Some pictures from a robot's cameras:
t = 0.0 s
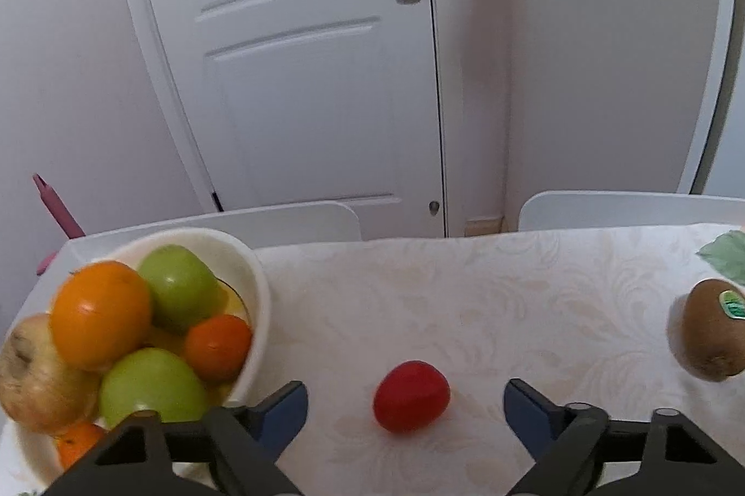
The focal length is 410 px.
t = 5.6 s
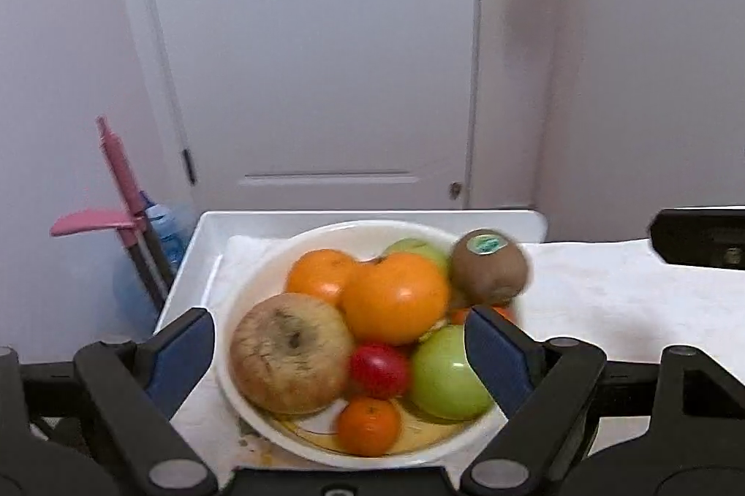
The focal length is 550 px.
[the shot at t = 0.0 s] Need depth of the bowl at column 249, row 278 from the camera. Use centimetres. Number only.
22.5
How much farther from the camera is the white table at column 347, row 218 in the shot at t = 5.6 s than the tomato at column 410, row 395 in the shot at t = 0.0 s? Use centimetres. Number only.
25.0
